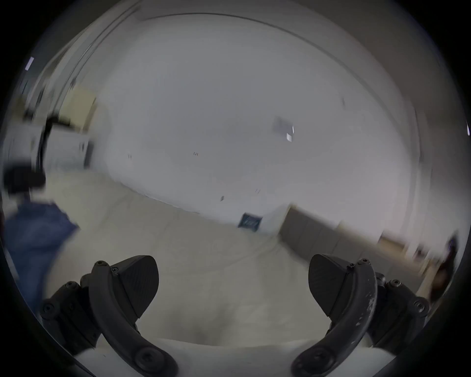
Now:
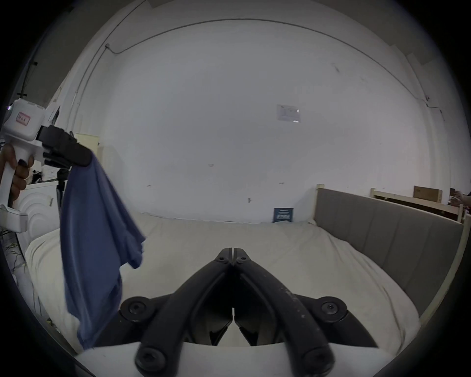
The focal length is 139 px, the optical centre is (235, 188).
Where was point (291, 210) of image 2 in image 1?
[260, 219]
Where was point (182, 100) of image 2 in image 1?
[190, 83]
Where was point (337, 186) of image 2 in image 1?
[308, 210]
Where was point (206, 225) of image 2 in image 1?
[173, 211]
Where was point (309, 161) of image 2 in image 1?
[289, 179]
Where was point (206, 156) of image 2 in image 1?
[194, 144]
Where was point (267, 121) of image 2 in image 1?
[262, 130]
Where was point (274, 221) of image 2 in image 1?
[239, 225]
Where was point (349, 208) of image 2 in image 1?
[315, 232]
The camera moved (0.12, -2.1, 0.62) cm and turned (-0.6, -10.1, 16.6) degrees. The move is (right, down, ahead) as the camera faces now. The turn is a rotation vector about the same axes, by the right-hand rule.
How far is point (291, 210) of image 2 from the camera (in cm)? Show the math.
Match in image 1: (260, 219)
Lens distortion: small
Without the rotation = (260, 219) rotated by (0.6, 10.1, -16.6) degrees = (294, 207)
Parallax in x = 294 − 291 = 3 px, too small to triangulate
Estimated depth ≈ 117.4 cm
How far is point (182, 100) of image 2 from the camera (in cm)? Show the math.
Match in image 1: (190, 83)
Lens distortion: too large to triangulate
Estimated depth ≈ 112.2 cm
